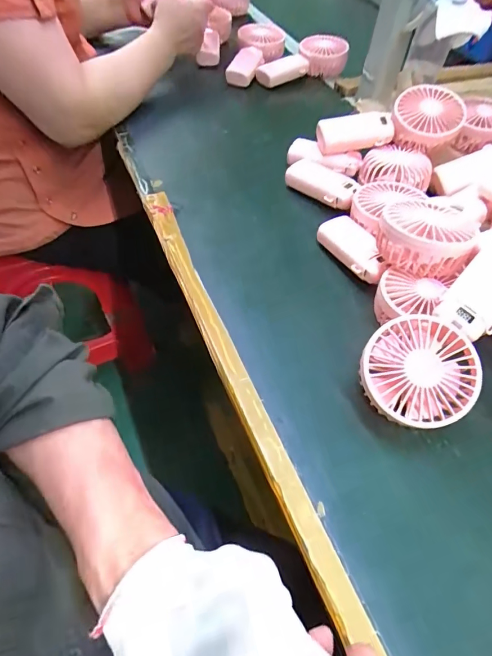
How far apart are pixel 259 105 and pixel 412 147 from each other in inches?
13.66

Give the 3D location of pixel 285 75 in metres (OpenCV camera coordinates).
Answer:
(0.068, -0.432, 0.713)

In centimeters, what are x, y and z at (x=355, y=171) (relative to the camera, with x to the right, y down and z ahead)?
(14.3, -20.4, 54.3)

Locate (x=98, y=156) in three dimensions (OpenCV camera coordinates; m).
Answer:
(-0.246, -0.288, 0.697)

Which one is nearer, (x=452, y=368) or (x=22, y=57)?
(x=452, y=368)

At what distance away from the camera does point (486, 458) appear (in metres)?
0.34

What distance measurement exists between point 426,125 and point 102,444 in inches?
20.12

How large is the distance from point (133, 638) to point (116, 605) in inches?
0.71

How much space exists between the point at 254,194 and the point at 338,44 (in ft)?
1.37

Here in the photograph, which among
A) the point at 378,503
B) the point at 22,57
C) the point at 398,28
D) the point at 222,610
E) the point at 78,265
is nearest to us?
the point at 222,610

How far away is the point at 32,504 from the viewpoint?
0.30 m

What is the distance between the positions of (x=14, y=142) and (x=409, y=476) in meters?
0.68

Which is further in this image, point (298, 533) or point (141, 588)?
point (298, 533)

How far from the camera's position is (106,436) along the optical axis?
285 mm

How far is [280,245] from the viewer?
0.48m

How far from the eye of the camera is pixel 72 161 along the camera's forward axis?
2.209 feet

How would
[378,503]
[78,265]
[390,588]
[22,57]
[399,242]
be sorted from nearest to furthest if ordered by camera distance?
[390,588] → [378,503] → [399,242] → [22,57] → [78,265]

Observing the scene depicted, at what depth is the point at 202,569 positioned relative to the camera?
22.7 centimetres

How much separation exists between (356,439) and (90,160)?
626 millimetres

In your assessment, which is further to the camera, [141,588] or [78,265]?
[78,265]

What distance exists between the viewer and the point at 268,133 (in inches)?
32.12

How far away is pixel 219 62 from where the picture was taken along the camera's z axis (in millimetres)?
767

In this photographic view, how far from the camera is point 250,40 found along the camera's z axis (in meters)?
0.76
